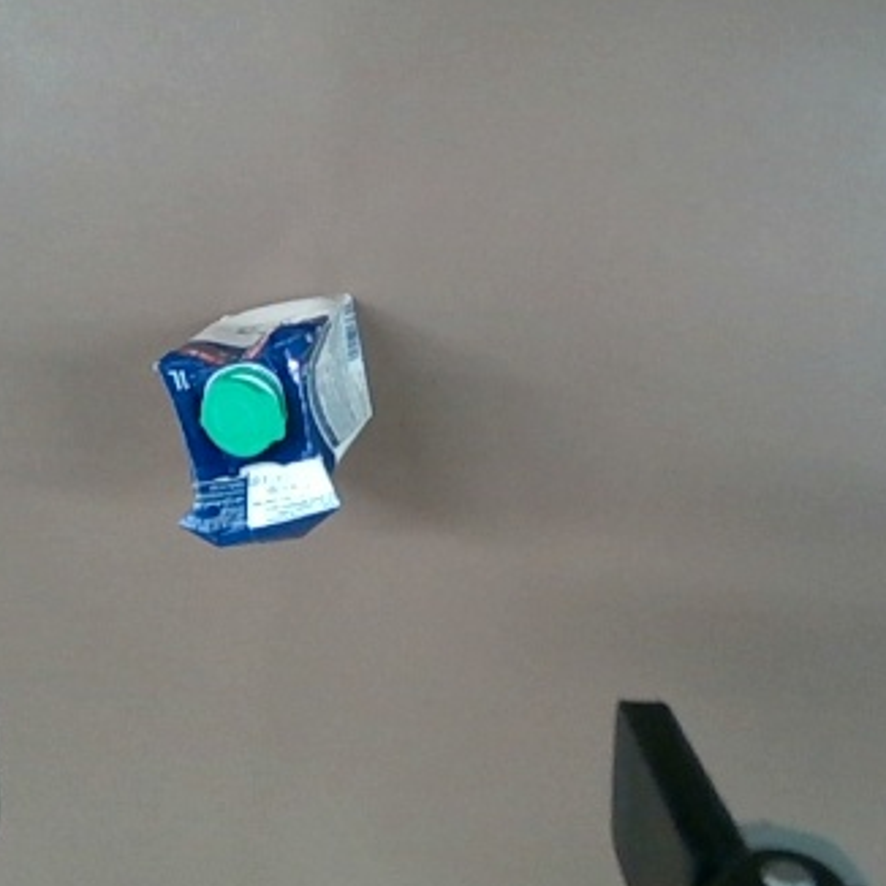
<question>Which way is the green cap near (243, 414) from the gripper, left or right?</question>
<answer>left</answer>
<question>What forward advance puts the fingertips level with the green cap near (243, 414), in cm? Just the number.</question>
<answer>24.7</answer>
